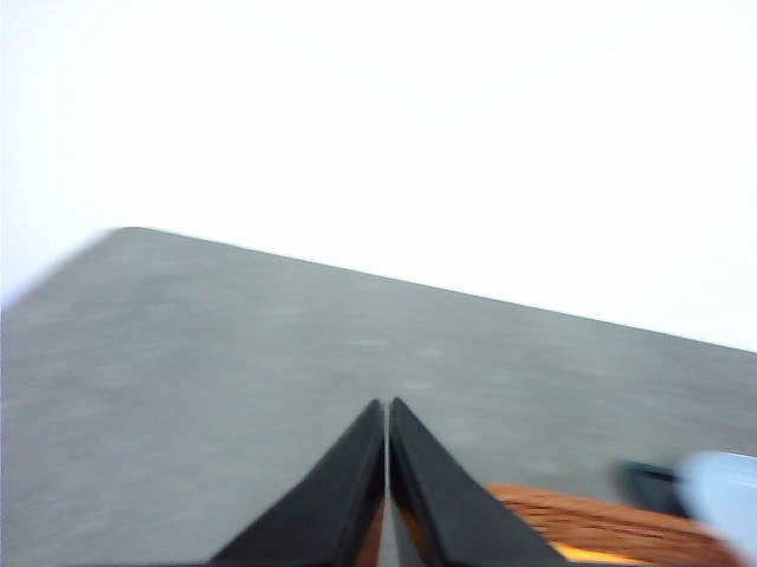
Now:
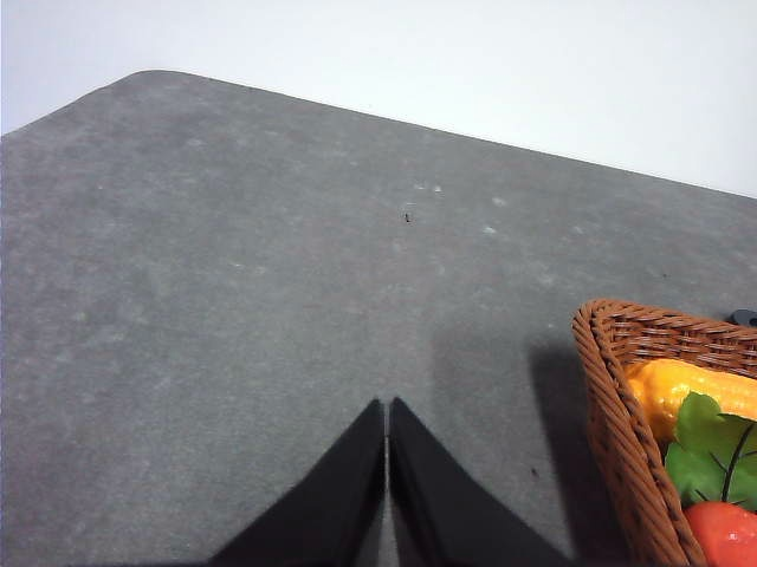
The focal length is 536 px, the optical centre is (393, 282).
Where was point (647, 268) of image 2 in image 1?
[546, 417]
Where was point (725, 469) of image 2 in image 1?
out of view
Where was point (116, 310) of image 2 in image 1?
[71, 503]
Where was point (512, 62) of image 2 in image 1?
[436, 221]
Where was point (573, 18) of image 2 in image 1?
[484, 188]
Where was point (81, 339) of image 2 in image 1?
[40, 536]
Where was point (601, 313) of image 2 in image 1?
hidden
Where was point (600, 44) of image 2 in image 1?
[508, 208]
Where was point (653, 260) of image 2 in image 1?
[552, 407]
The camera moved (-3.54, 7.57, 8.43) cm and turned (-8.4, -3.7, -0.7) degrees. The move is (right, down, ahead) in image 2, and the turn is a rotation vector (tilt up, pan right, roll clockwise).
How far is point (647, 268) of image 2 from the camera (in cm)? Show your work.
Match in image 1: (546, 417)
Lens distortion: small
Without the rotation = (546, 417) rotated by (8.4, 3.7, 0.7) degrees = (579, 340)
Disparity in y = 340 − 268 = 72 px
Pixels from centre = 340 − 282 = 58 px
Depth = (focal length × move down − pixels from centre × move ahead) / disparity = (536 × 7.57 − 58 × 8.43) / 72 = (4057.52 − 488.94) / 72 = 3568.58 / 72 = 49.6 cm
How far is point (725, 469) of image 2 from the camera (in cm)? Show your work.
Match in image 1: out of view, so can't triangulate
Estimated depth ≈ 22.7 cm
